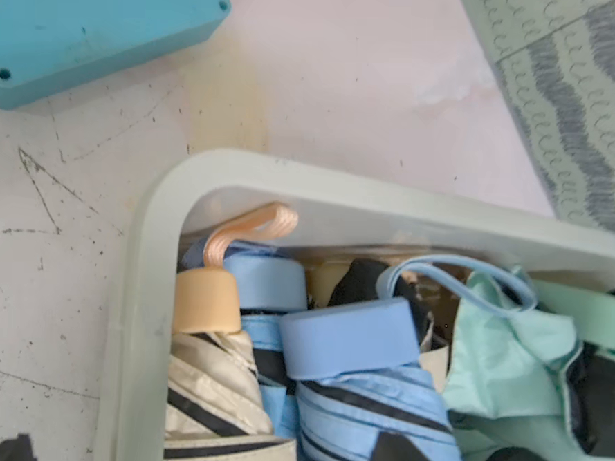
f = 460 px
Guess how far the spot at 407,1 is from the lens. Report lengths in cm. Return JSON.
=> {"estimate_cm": 45.2}
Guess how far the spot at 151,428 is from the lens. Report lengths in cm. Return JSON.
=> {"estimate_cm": 11.6}
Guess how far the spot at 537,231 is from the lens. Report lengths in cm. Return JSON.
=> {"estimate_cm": 22.7}
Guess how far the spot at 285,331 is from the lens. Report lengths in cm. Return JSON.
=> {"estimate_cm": 19.6}
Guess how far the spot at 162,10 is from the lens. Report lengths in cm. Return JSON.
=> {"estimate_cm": 26.3}
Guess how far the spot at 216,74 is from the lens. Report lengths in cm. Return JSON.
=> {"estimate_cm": 31.6}
